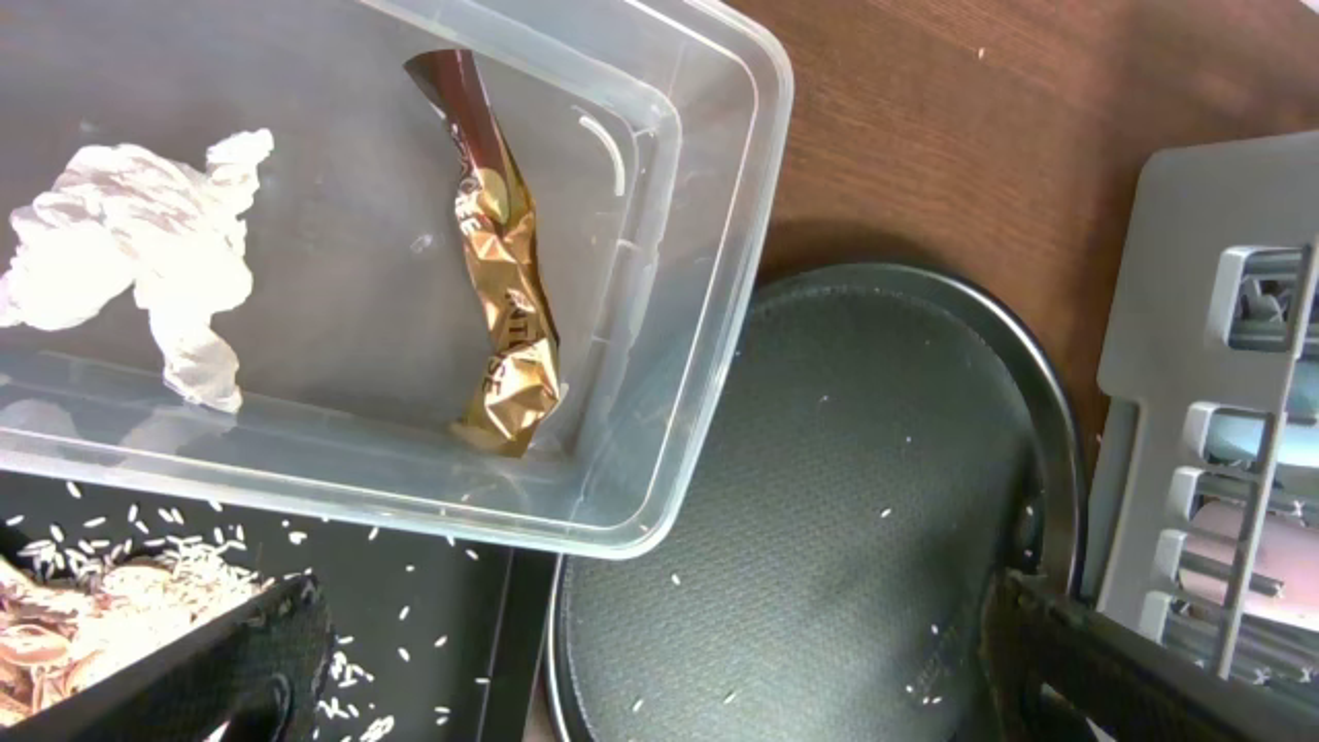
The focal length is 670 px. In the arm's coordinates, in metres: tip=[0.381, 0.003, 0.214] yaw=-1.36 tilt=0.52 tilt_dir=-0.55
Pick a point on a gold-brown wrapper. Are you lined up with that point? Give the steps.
Gold-brown wrapper: pixel (516, 400)
Spot straight below the gripper: (482, 414)
Error right in the image ≈ 0.014 m
Error up in the image ≈ 0.006 m
Image right, in the arm's axes = (cos(yaw), sin(yaw)) = (cos(-1.36), sin(-1.36)) = (0.209, -0.978)
Image up, in the arm's axes = (-sin(yaw), cos(yaw)) = (0.978, 0.209)
Move = error right × image right + error up × image up = 0.014 × (0.209, -0.978) + 0.006 × (0.978, 0.209) = (0.009, -0.012) m
Goal = tip + move = (0.381, 0.003) + (0.009, -0.012) = (0.390, -0.009) m
Distance to move = √(0.009² + (-0.012)²) = 0.015 m
Lined up (within 0.02 m)? 0.015 < 0.02, so yes
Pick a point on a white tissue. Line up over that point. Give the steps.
White tissue: pixel (134, 225)
Spot straight below the gripper: (482, 414)
Error right in the image ≈ -0.109 m
Error up in the image ≈ 0.069 m
Image right, in the arm's axes = (cos(yaw), sin(yaw)) = (cos(-1.36), sin(-1.36)) = (0.209, -0.978)
Image up, in the arm's axes = (-sin(yaw), cos(yaw)) = (0.978, 0.209)
Move = error right × image right + error up × image up = -0.109 × (0.209, -0.978) + 0.069 × (0.978, 0.209) = (0.045, 0.121) m
Goal = tip + move = (0.381, 0.003) + (0.045, 0.121) = (0.426, 0.124) m
Distance to move = √(0.045² + 0.121²) = 0.129 m
Lined up before the move (within 0.02 m)? 0.129 ≥ 0.02, so no
